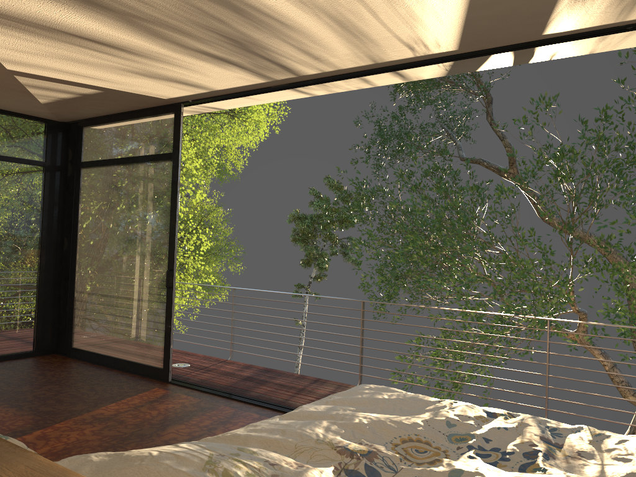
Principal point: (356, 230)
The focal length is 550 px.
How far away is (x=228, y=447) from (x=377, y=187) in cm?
945

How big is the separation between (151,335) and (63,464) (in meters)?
3.79

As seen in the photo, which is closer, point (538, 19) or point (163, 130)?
point (538, 19)

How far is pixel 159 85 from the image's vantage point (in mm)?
4033

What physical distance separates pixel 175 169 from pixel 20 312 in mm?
2362

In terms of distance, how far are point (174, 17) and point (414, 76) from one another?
2.23m

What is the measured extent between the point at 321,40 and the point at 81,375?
3.88 metres

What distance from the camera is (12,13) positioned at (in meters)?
2.25

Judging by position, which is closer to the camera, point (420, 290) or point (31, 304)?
point (31, 304)

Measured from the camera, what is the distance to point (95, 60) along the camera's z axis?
10.3 feet

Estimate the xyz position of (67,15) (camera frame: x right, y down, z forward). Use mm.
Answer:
(-1212, -903, 2304)

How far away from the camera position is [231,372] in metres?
5.26

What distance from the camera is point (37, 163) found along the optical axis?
224 inches

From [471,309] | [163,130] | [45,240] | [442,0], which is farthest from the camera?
[471,309]

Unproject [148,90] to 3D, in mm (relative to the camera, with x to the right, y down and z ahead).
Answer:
(-1610, -1078, 4247)

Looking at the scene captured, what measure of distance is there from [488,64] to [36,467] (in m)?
3.83

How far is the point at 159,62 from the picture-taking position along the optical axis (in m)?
3.27

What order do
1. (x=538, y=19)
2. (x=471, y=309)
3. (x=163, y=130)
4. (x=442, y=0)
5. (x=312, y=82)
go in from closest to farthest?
(x=442, y=0)
(x=538, y=19)
(x=312, y=82)
(x=163, y=130)
(x=471, y=309)

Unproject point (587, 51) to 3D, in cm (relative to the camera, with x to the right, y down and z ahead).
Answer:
(154, -119, 366)

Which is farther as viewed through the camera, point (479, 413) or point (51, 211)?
point (51, 211)

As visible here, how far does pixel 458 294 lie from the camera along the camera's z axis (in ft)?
29.6

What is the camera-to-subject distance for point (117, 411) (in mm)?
3982

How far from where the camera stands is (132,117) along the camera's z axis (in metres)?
5.30
